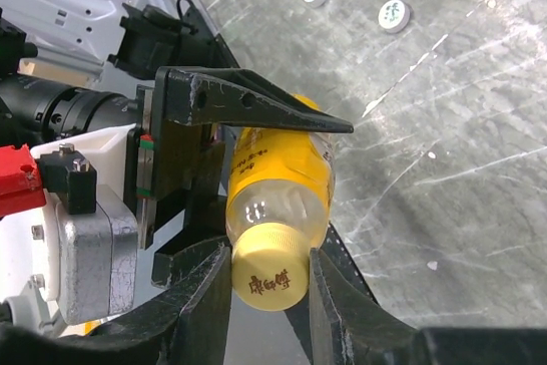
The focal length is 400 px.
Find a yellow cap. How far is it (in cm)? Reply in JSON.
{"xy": [271, 251], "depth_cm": 13.8}
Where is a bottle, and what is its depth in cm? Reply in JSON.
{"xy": [283, 177], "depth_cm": 17.8}
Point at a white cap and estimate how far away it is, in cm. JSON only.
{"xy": [394, 15], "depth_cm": 40.0}
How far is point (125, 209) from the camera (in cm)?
14.2
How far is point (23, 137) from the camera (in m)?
0.197
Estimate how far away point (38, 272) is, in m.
0.141
